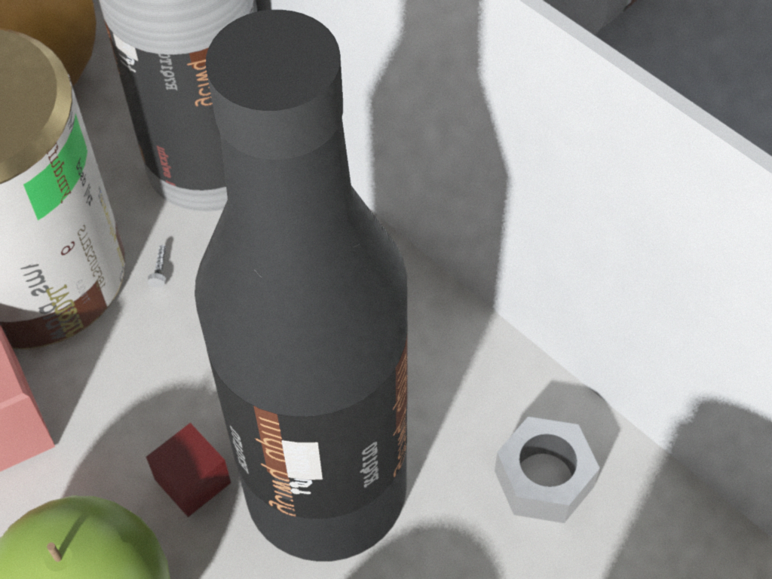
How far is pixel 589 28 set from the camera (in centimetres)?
58.0

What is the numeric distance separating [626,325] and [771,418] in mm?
60

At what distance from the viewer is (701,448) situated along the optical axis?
471 mm

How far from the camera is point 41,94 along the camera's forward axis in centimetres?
44.5

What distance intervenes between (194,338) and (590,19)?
22.2 cm

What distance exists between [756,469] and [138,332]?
0.790 ft

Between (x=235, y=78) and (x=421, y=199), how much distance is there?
0.229 metres

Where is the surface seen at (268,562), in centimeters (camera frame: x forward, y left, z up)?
(47.1, 4.2, -9.8)

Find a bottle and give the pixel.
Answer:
(302, 298)

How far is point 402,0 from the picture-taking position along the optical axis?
431 mm

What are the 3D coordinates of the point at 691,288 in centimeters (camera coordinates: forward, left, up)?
(41.1, -9.6, 0.0)

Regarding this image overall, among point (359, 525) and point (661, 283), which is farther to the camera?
point (359, 525)

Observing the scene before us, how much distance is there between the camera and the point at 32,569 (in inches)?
16.22

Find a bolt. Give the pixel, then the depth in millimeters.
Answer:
(157,276), 528 millimeters

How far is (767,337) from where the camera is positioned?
0.397m

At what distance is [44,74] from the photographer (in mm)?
450

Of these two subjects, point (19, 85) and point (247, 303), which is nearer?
point (247, 303)

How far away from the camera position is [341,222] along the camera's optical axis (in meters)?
0.329
